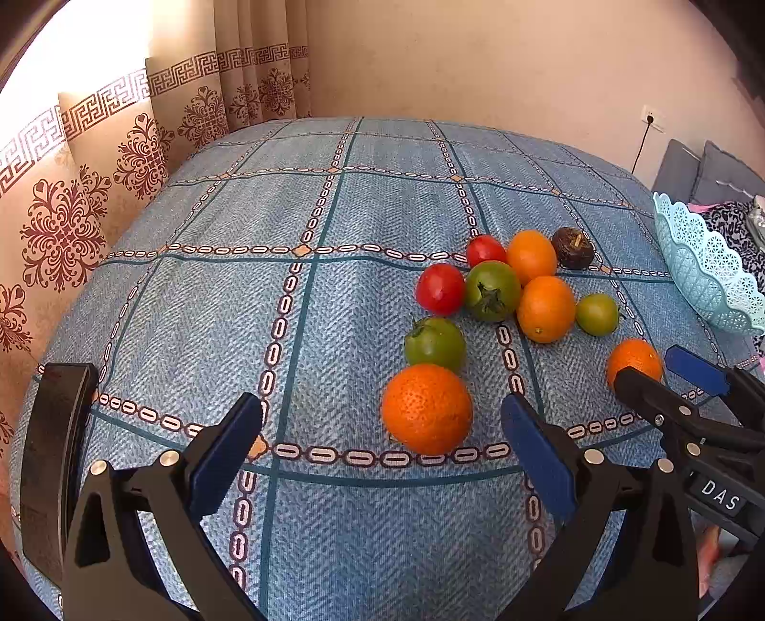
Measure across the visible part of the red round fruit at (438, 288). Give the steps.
Physical span ≈ 2.5 cm
Edges: (417, 284), (463, 293)
Span in pixels = √((463 − 417)² + (293 − 284)²) = 47 px
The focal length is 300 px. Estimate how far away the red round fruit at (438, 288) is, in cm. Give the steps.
Depth = focal length × physical span / span in pixels = 300 × 2.5 / 47 = 16.0 cm
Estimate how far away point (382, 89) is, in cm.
86.6
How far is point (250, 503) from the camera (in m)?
0.098
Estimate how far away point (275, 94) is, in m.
0.595
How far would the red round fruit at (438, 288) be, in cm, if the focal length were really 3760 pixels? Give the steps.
Depth = focal length × physical span / span in pixels = 3760 × 2.5 / 47 = 200.0 cm
